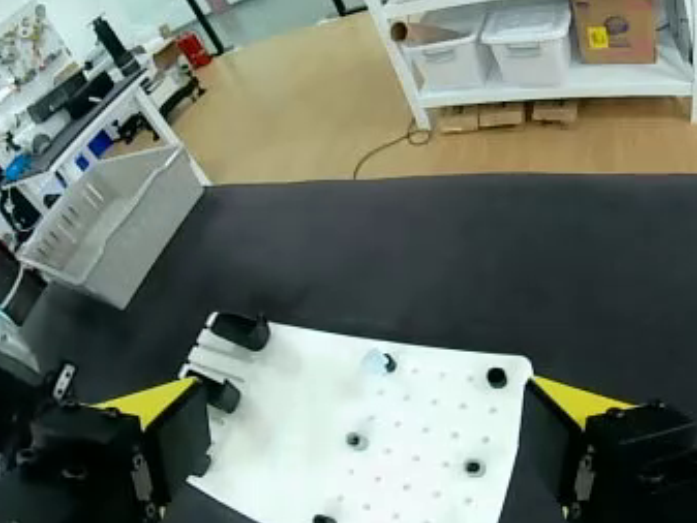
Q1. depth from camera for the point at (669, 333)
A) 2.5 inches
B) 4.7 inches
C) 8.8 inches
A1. C

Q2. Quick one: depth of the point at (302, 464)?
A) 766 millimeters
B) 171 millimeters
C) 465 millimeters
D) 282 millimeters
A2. D

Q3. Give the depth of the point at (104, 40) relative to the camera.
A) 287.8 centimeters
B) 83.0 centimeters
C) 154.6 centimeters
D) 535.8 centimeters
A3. A

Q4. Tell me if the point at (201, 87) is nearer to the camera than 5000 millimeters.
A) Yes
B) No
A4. A

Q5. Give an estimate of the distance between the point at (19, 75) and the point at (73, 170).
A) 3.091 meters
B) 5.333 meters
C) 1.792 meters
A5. A

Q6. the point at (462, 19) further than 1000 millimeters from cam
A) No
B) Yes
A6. B

